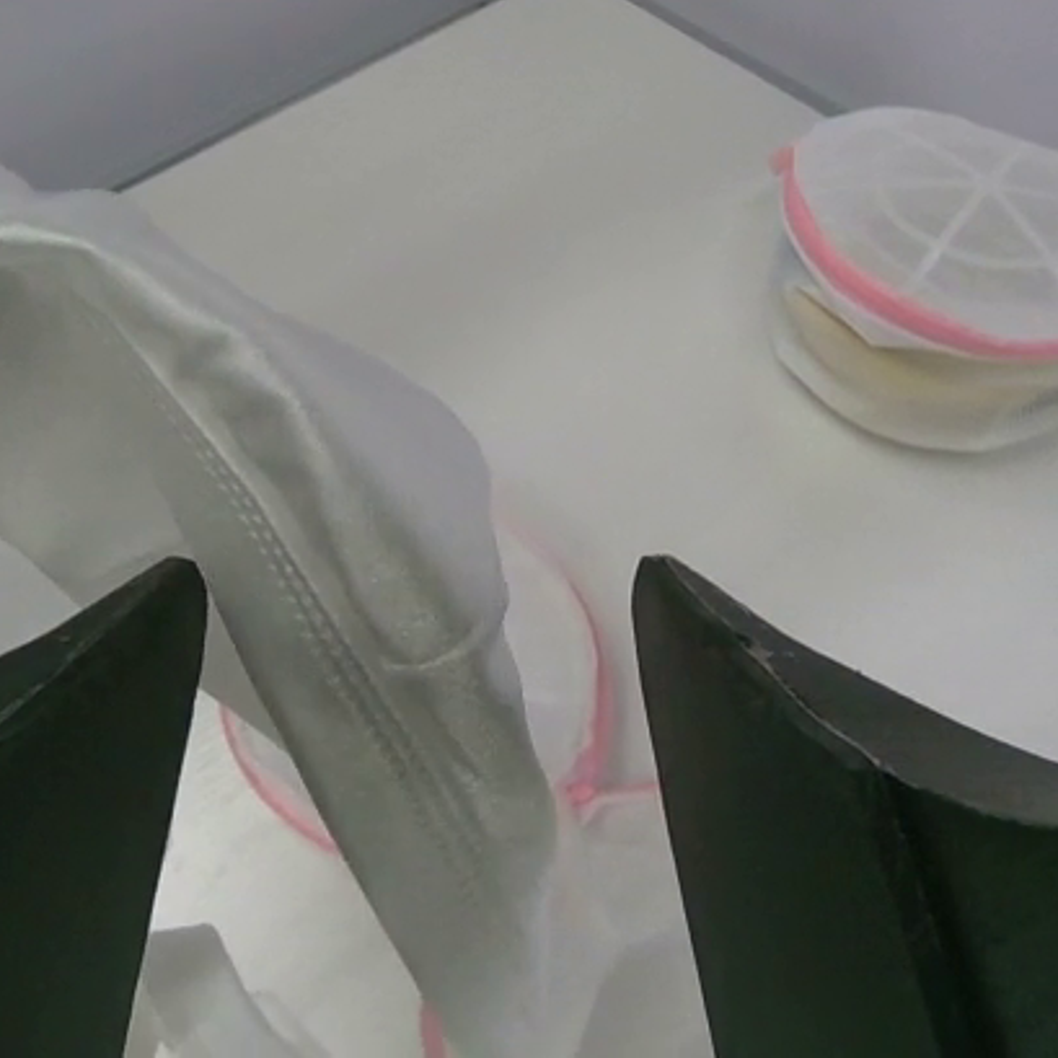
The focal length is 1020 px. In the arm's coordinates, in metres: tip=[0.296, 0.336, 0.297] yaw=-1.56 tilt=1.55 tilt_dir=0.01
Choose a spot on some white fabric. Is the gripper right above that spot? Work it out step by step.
White fabric: at (135, 410)
Going straight down, the gripper lands at: (491, 981)
Offset right in the image ≈ -0.032 m
Offset up in the image ≈ 0.004 m
Image right, in the arm's axes = (cos(yaw), sin(yaw)) = (cos(-1.56), sin(-1.56)) = (0.011, -1.000)
Image up, in the arm's axes = (-sin(yaw), cos(yaw)) = (1.000, 0.011)
Move = offset right * image right + offset up * image up = -0.032 * (0.011, -1.000) + 0.004 * (1.000, 0.011) = (0.004, 0.032) m
New position = tip + move = (0.296, 0.336) + (0.004, 0.032) = (0.300, 0.368) m
Distance to move = sqrt(0.004^2 + 0.032^2) = 0.032 m
Lined up (within 0.02 m)? 0.032 >= 0.02, so no
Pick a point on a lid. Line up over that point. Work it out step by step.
Lid: at (979, 241)
Going straight down, the gripper lands at: (491, 981)
Offset right in the image ≈ 0.213 m
Offset up in the image ≈ 0.245 m
Image right, in the arm's axes = (cos(yaw), sin(yaw)) = (cos(-1.56), sin(-1.56)) = (0.011, -1.000)
Image up, in the arm's axes = (-sin(yaw), cos(yaw)) = (1.000, 0.011)
Move = offset right * image right + offset up * image up = 0.213 * (0.011, -1.000) + 0.245 * (1.000, 0.011) = (0.247, -0.210) m
New position = tip + move = (0.296, 0.336) + (0.247, -0.210) = (0.543, 0.126) m
Distance to move = sqrt(0.247^2 + (-0.210)^2) = 0.324 m
Already lined up (within 0.02 m)? 0.324 >= 0.02, so no
